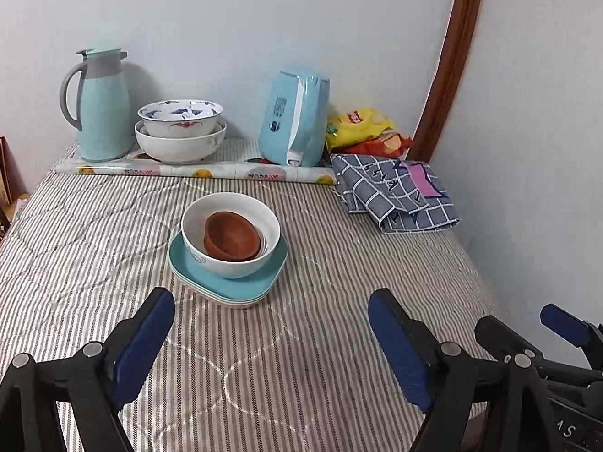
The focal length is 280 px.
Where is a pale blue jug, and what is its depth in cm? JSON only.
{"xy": [295, 121], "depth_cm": 53.0}
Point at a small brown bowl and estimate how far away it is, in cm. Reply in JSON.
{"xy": [231, 237], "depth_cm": 35.7}
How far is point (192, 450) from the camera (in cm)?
19.8
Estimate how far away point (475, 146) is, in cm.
57.9
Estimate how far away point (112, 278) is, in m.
0.336
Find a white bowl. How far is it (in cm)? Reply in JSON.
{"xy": [254, 210], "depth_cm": 38.1}
